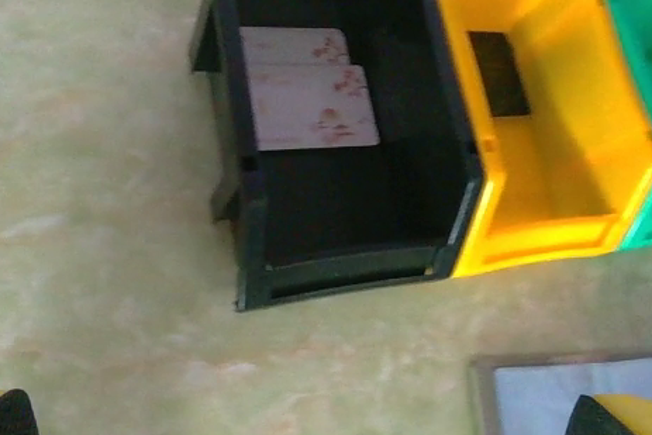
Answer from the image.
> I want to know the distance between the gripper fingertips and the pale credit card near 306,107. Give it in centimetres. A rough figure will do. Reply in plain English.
Distance from the fingertips to the pale credit card near 306,107: 25 centimeters.
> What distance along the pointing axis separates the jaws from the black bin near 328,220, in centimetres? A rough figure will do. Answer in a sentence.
In the pointing direction, the distance still to close between the jaws and the black bin is 21 centimeters.
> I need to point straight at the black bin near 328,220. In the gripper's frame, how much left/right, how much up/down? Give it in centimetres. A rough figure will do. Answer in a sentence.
To center the black bin near 328,220 on the tool axis, the gripper moves 1 centimeter to the right and 9 centimeters down.
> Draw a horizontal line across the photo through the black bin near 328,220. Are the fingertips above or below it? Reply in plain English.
In the photo, the fingertips are below the black bin near 328,220.
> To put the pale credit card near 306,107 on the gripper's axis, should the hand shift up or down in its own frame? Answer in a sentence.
In the tool frame, the vertical direction toward the pale credit card near 306,107 is down.
